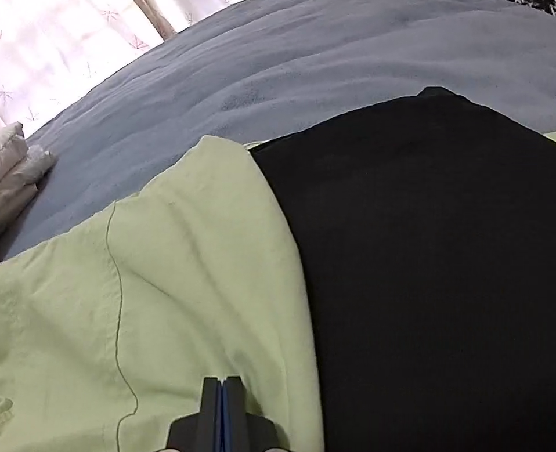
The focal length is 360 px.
Q1. Who's closer to the camera, the point at (353, 214) or the point at (418, 242)? Answer in a sentence.
A1. Between the point at (353, 214) and the point at (418, 242), the lens is nearest to the point at (418, 242).

Q2. Guess how far the point at (17, 87) is from the lens. Answer in a sentence.
A2. From the viewpoint of this photo, the point at (17, 87) is 92.7 cm away.

Q3. Guess how far the point at (278, 303) is from the lens. Answer in a sentence.
A3. The depth of the point at (278, 303) is 12.1 cm.

Q4. Give the depth of the point at (420, 29) relative to the camera. Answer in a sentence.
A4. In camera coordinates, the point at (420, 29) has a depth of 32.6 cm.

Q5. How much deeper does the point at (123, 268) sit in the image than the point at (243, 409)? Answer in a sentence.
A5. The depth gap between the point at (243, 409) and the farther point at (123, 268) is 7.8 cm.

Q6. If I drew a straight line from the point at (353, 214) to the point at (17, 87), how long would it be? Answer in a sentence.
A6. The vector from the point at (353, 214) to the point at (17, 87) has a length of 129.9 cm.

Q7. Not the pixel distance, the real one: how far is the point at (420, 29) from the point at (243, 409)? Answer in a sentence.
A7. Going straight from the point at (420, 29) to the point at (243, 409) covers 39.8 cm.

